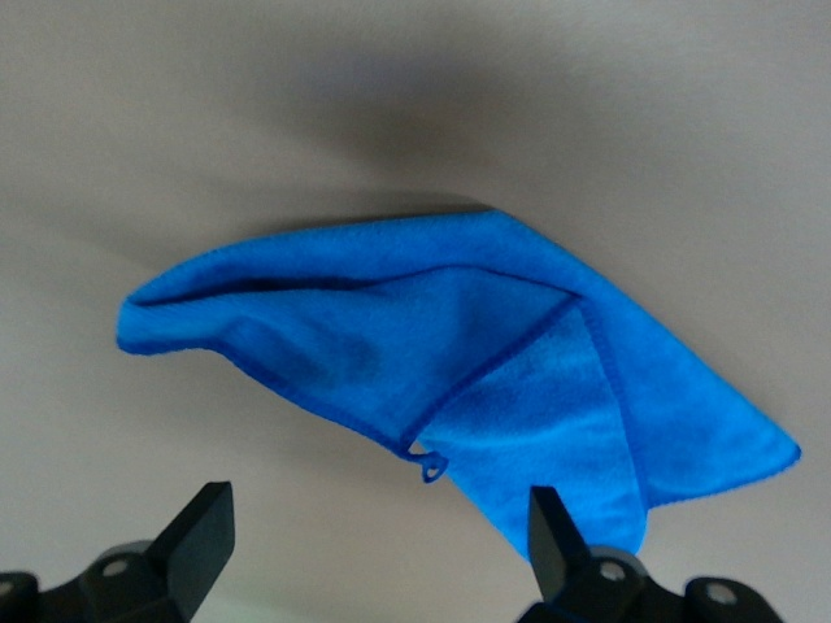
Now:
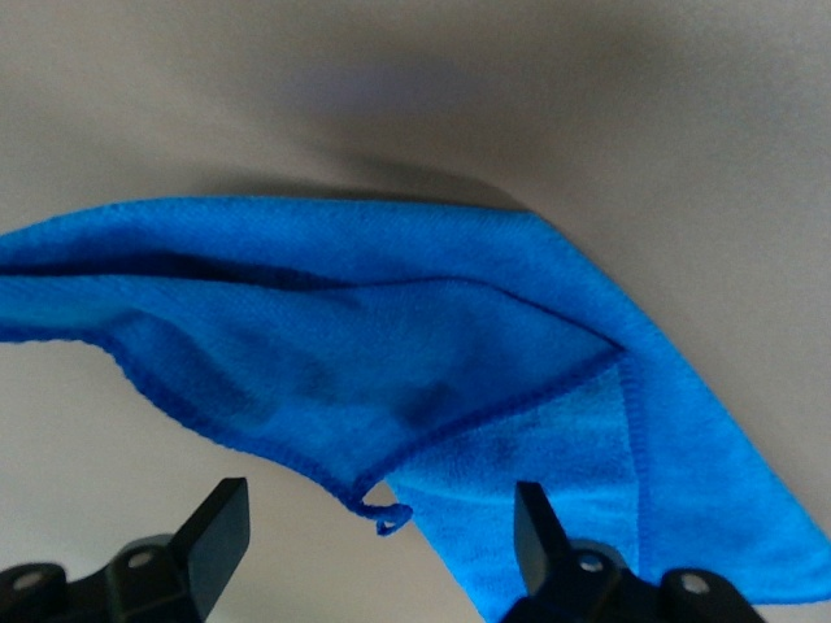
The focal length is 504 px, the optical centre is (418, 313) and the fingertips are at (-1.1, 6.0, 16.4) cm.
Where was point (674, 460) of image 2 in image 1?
[640, 378]
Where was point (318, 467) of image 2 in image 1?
[372, 428]
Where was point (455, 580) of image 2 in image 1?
[492, 525]
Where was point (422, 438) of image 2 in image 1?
[446, 393]
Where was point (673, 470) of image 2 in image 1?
[642, 387]
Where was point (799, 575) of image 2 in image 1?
[755, 453]
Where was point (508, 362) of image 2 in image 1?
[498, 320]
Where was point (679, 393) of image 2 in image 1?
[630, 324]
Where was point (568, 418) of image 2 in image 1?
[553, 361]
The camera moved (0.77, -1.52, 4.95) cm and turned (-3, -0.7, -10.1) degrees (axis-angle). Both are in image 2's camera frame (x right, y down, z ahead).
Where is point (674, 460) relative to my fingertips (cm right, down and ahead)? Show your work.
In image 1: (640, 378)
Lens distortion: small
Corrected for the turn = (640, 378) rotated by (3, 0.7, 10.1) degrees = (633, 390)
Shift in y = 390 - 460 = -70 px
Pixels from centre = 390 - 313 = 77 px
Depth = (focal length * move down - pixels from centre * move ahead) / shift = (504 * (-1.52) - 77 * 4.95) / (-70) = (-766.08 - 381.15) / (-70) = -1147.23 / (-70) = 16.4 cm
Right of the camera = (x - centre x) * depth / focal length = (674 - 418) * 16.4 / 504 = 8.3 cm
Down from the camera = (y - centre y) * depth / focal length = (460 - 313) * 16.4 / 504 = 4.8 cm
From the fingertips = (right, down, depth) - fingertips = (8.3, 4.8, 16.4) - (-1.1, 6.0, 16.4) = (9.4, -1.2, 0.0) cm
Is that point where the fingertips would close? no
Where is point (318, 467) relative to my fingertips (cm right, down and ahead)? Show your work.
In image 1: (372, 428)
Lens distortion: small
Corrected for the turn = (372, 428) rotated by (3, 0.7, 10.1) degrees = (362, 391)
Shift in y = 391 - 467 = -76 px
Pixels from centre = 391 - 313 = 78 px
Depth = (focal length * move down - pixels from centre * move ahead) / shift = (504 * (-1.52) - 78 * 4.95) / (-76) = (-766.08 - 386.1) / (-76) = -1152.18 / (-76) = 15.2 cm
Right of the camera = (x - centre x) * depth / focal length = (318 - 418) * 15.2 / 504 = -3.0 cm
Down from the camera = (y - centre y) * depth / focal length = (467 - 313) * 15.2 / 504 = 4.6 cm
From the fingertips = (right, down, depth) - fingertips = (-3.0, 4.6, 15.2) - (-1.1, 6.0, 16.4) = (-1.9, -1.4, -1.2) cm
Is that point where the fingertips would close? maybe
